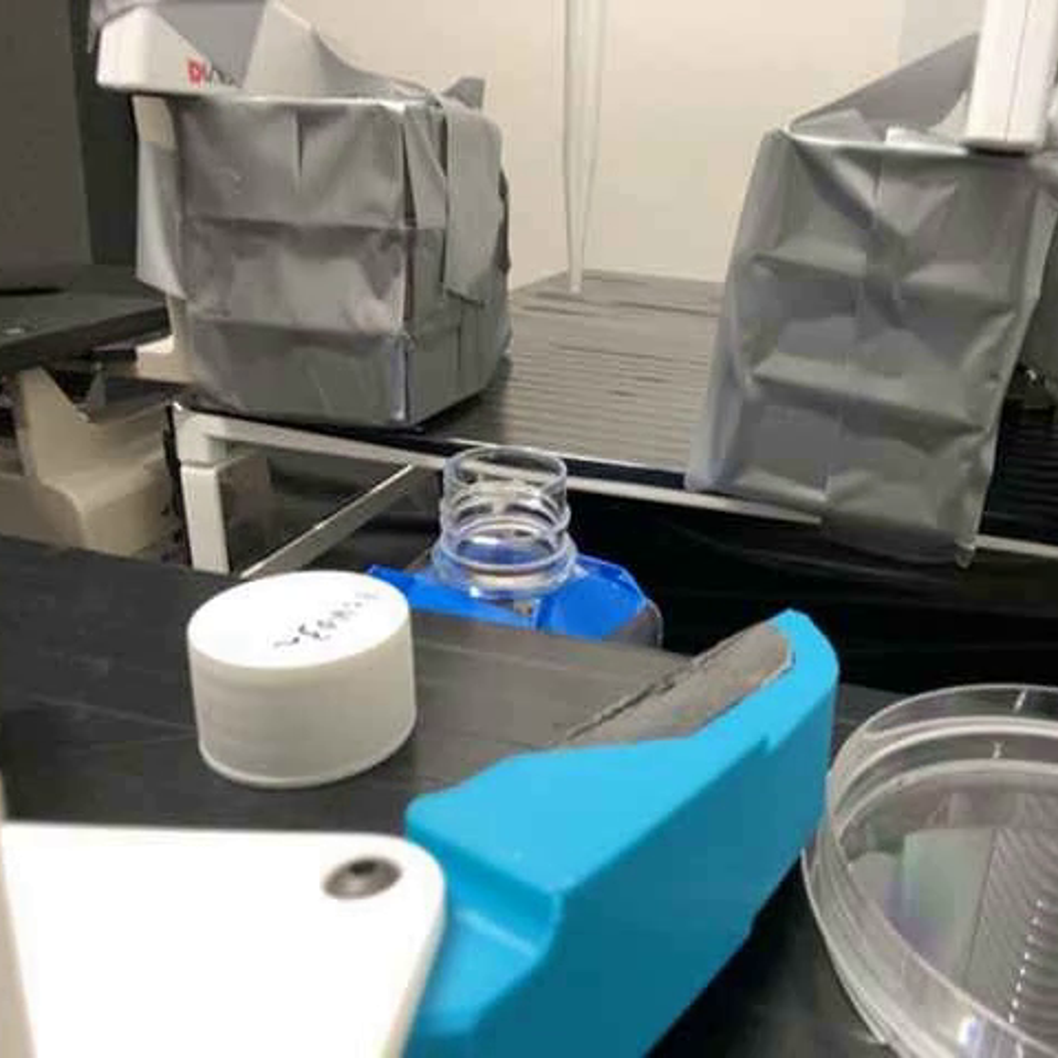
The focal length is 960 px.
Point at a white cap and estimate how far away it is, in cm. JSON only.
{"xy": [300, 677], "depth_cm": 15.9}
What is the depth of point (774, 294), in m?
0.28
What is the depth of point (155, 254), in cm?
35.3
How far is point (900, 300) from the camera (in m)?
0.28
